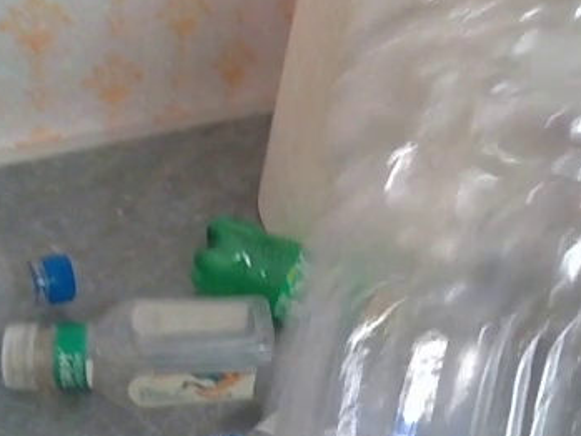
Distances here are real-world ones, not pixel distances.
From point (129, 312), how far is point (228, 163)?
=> 0.264 m.
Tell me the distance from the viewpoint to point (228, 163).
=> 0.644 m.
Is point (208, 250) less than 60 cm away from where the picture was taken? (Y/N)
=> Y.
